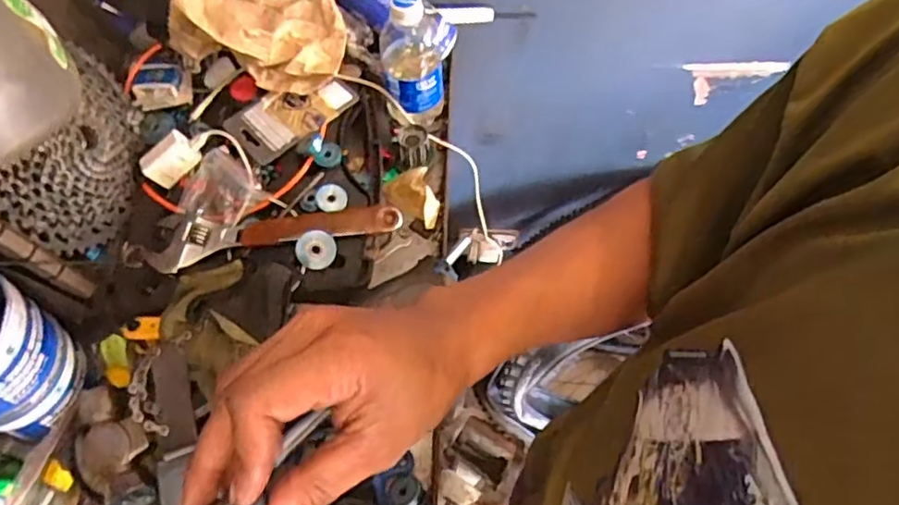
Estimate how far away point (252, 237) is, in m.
0.591
